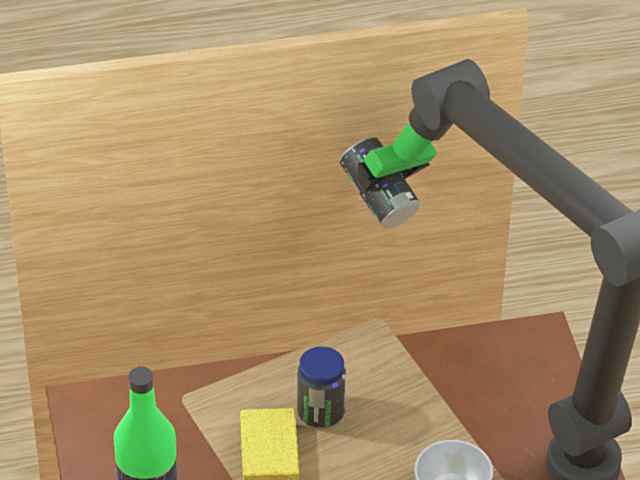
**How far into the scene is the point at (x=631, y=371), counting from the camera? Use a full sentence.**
The camera sees the point at (x=631, y=371) at a depth of 429 cm.

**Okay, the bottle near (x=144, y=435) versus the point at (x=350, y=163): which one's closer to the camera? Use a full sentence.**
Out of the bottle near (x=144, y=435) and the point at (x=350, y=163), closest to the camera is the bottle near (x=144, y=435).

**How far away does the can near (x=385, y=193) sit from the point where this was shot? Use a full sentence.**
The picture puts the can near (x=385, y=193) at a depth of 350 cm.

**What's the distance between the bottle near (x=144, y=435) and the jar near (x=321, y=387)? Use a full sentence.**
Measured point to point, the bottle near (x=144, y=435) and the jar near (x=321, y=387) are 32 cm apart.

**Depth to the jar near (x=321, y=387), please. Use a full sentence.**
Relative to the camera, the jar near (x=321, y=387) sits at a depth of 327 cm.

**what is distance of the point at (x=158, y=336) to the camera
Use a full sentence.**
Seen from the camera, the point at (x=158, y=336) lies at a depth of 381 cm.

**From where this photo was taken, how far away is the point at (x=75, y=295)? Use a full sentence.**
The camera sees the point at (x=75, y=295) at a depth of 371 cm.

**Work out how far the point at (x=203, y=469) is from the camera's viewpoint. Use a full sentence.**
The estimated depth of the point at (x=203, y=469) from the camera is 328 cm.

